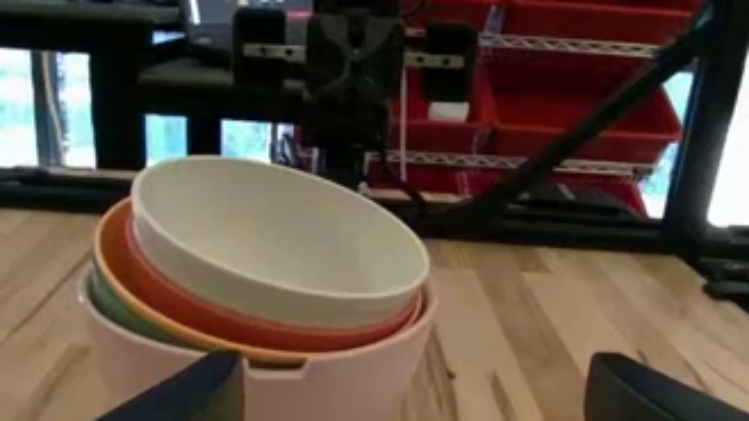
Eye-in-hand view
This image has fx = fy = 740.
Question: Right or left: which way to slide the gripper toward the white bowl at (258, 235)?
1) right 2) left
Answer: 2

Question: How much approach distance remains between the fingertips and the white bowl at (258, 235)?
1) 18 inches 2) 12 inches
Answer: 2

